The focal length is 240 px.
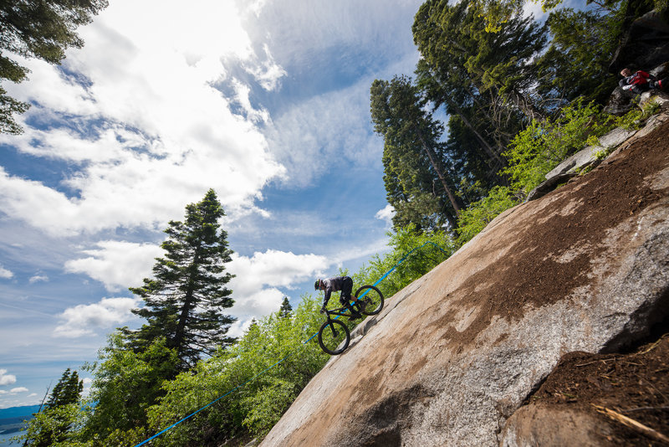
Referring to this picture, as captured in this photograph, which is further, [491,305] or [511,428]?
[491,305]

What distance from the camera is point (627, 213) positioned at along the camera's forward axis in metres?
2.77

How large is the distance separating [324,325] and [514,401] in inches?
201

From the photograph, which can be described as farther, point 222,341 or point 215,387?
point 222,341

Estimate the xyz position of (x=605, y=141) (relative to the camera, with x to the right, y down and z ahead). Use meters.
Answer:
(7.50, -2.25, 6.50)

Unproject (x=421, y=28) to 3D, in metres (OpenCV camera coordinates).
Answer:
(8.05, -17.98, 21.67)

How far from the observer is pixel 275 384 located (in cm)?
885

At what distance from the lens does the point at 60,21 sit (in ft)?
34.5

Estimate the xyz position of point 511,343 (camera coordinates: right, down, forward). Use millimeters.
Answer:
(1967, 1335, 2617)

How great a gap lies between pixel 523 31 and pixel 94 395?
121ft

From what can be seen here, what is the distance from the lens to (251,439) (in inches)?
385

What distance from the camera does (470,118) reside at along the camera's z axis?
22.2 m

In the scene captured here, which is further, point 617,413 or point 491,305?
point 491,305

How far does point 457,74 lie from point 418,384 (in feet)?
82.4

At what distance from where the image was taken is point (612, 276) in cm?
236

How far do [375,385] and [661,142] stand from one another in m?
5.50

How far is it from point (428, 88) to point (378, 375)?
26.4 meters

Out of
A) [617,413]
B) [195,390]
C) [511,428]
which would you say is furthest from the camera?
[195,390]

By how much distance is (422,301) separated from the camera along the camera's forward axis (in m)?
5.50

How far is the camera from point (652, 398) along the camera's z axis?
1.55 metres

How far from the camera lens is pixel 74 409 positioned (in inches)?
493

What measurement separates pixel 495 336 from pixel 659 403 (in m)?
1.33

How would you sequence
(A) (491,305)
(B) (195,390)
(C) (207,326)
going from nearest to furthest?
(A) (491,305)
(B) (195,390)
(C) (207,326)
